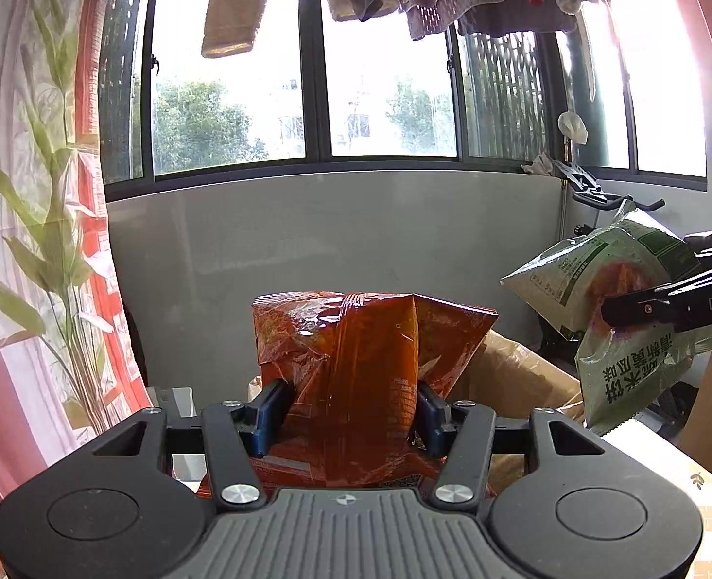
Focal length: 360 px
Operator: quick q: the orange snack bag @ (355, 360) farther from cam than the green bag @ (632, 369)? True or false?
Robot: False.
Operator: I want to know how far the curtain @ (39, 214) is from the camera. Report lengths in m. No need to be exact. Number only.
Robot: 0.37
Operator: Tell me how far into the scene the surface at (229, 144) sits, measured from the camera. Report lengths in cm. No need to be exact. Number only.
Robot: 138
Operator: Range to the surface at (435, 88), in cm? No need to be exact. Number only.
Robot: 161
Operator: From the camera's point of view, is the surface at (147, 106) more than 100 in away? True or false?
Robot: False.
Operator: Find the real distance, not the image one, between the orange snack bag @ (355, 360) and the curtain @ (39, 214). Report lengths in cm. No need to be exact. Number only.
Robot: 54
